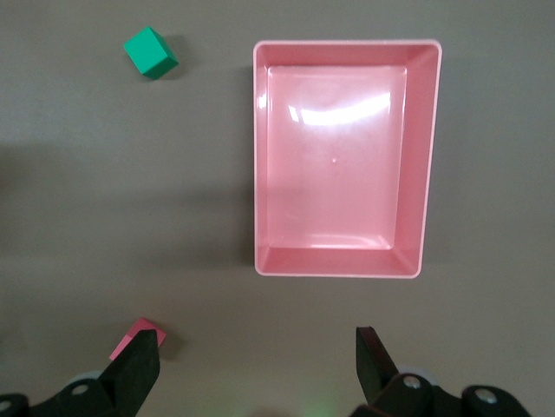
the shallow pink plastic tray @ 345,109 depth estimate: 0.536 m
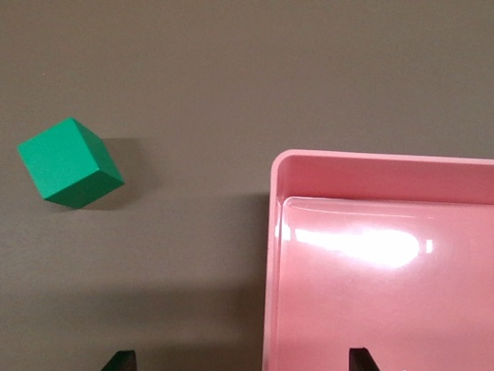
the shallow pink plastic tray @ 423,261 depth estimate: 0.313 m
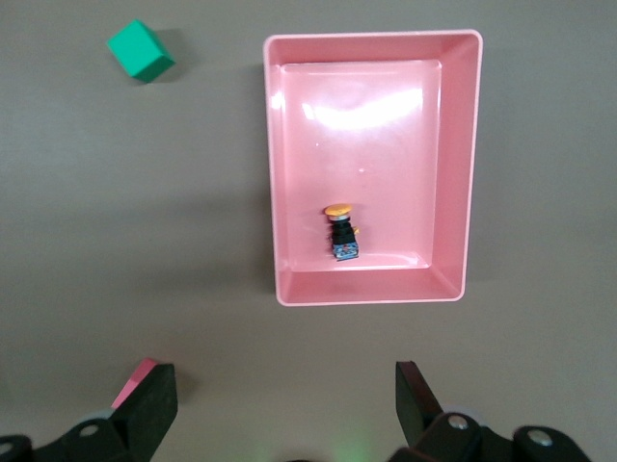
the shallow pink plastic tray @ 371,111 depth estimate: 0.517 m
